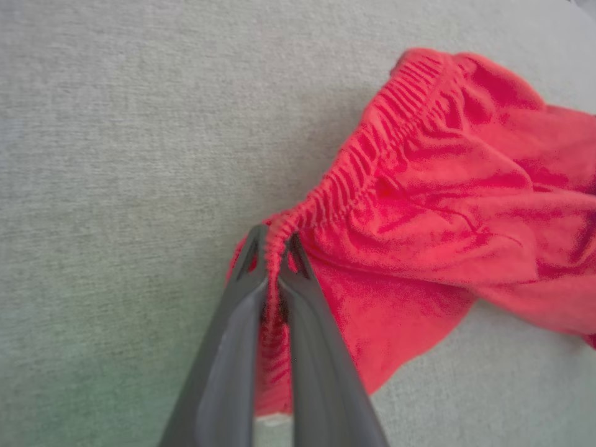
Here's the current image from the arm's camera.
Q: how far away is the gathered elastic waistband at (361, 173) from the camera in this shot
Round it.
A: approximately 14 cm
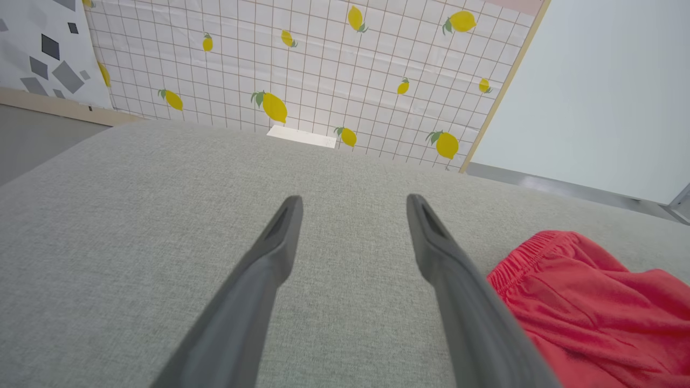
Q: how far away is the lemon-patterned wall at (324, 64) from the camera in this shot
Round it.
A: approximately 78 cm
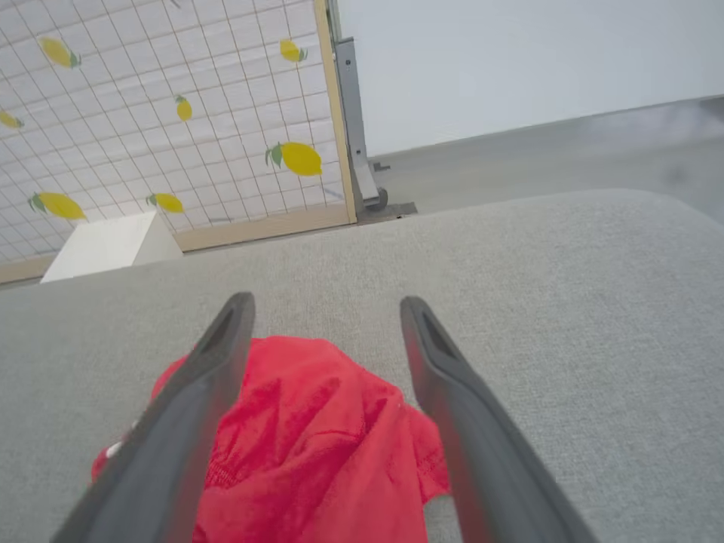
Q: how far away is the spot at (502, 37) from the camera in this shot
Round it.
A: approximately 87 cm
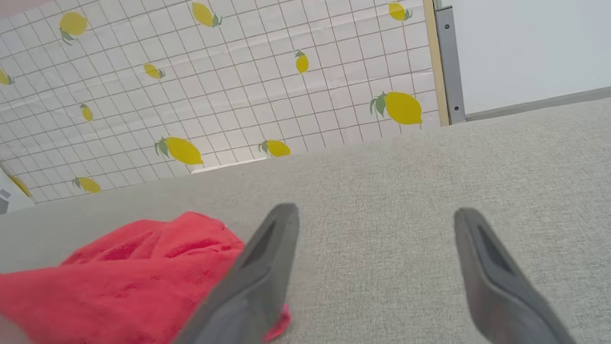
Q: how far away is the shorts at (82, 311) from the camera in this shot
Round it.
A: approximately 19 cm
